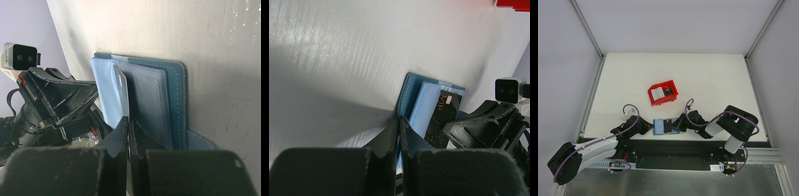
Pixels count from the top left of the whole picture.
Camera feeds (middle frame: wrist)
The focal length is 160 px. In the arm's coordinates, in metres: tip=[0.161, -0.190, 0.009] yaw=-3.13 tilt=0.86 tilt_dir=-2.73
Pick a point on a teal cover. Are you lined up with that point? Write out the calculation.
Teal cover: at (408, 96)
Where the gripper would land if it went straight down: (391, 118)
Error right in the picture ≈ 0.018 m
Error up in the picture ≈ 0.017 m
Picture right, in the arm's axes = (cos(yaw), sin(yaw)) = (cos(-3.13), sin(-3.13)) = (-1.000, -0.012)
Picture up, in the arm's axes = (-sin(yaw), cos(yaw)) = (0.012, -1.000)
Move = error right · picture right + error up · picture up = 0.018 · (-1.000, -0.012) + 0.017 · (0.012, -1.000) = (-0.018, -0.017) m
Target = tip + move = (0.161, -0.190) + (-0.018, -0.017) = (0.143, -0.207) m
Length of the move = √((-0.018)² + (-0.017)²) = 0.025 m
Lined up (within 0.02 m)? 0.025 ≥ 0.02, so no
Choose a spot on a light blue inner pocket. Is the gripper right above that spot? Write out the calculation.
Light blue inner pocket: at (426, 107)
Where the gripper would land if it went straight down: (391, 118)
Error right in the picture ≈ 0.042 m
Error up in the picture ≈ -0.004 m
Picture right, in the arm's axes = (cos(yaw), sin(yaw)) = (cos(-3.13), sin(-3.13)) = (-1.000, -0.012)
Picture up, in the arm's axes = (-sin(yaw), cos(yaw)) = (0.012, -1.000)
Move = error right · picture right + error up · picture up = 0.042 · (-1.000, -0.012) + (-0.004) · (0.012, -1.000) = (-0.042, 0.003) m
Target = tip + move = (0.161, -0.190) + (-0.042, 0.003) = (0.119, -0.187) m
Length of the move = √((-0.042)² + 0.003²) = 0.042 m
Lined up (within 0.02 m)? 0.042 ≥ 0.02, so no
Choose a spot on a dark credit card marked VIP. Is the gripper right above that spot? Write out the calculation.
Dark credit card marked VIP: at (447, 111)
Where the gripper would land if it went straight down: (391, 118)
Error right in the picture ≈ 0.090 m
Error up in the picture ≈ -0.034 m (as if seen from straight overhead; perspective puts the point's pixel above the landing spot)
Picture right, in the arm's axes = (cos(yaw), sin(yaw)) = (cos(-3.13), sin(-3.13)) = (-1.000, -0.012)
Picture up, in the arm's axes = (-sin(yaw), cos(yaw)) = (0.012, -1.000)
Move = error right · picture right + error up · picture up = 0.090 · (-1.000, -0.012) + (-0.034) · (0.012, -1.000) = (-0.090, 0.033) m
Target = tip + move = (0.161, -0.190) + (-0.090, 0.033) = (0.071, -0.157) m
Length of the move = √((-0.090)² + 0.033²) = 0.096 m
Lined up (within 0.02 m)? 0.096 ≥ 0.02, so no
